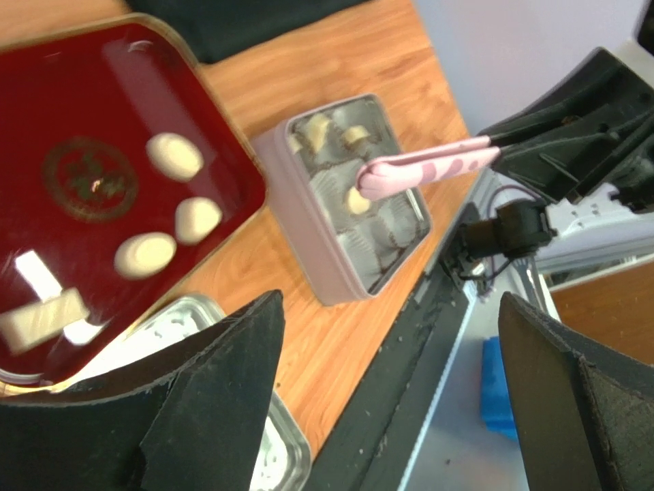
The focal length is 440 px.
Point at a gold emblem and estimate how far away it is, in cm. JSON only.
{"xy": [89, 176], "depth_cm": 28.5}
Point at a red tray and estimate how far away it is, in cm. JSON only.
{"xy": [65, 96], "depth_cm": 28.2}
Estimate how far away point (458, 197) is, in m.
0.787
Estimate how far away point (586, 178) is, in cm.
33.1
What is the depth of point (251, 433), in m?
0.114
